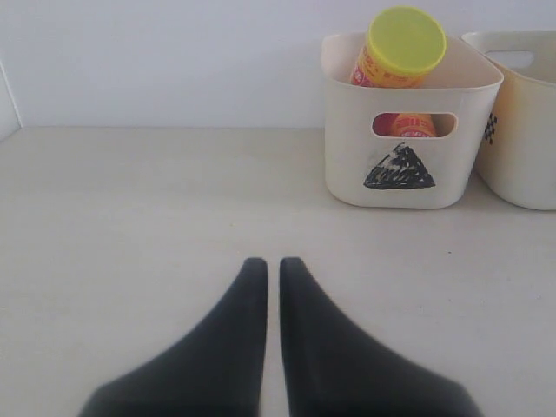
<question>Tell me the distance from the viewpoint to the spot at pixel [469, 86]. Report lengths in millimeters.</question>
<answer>487 millimetres</answer>
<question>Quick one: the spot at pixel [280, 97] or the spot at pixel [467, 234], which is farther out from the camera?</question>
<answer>the spot at pixel [280, 97]</answer>
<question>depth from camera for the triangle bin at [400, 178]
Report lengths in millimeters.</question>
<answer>445 millimetres</answer>
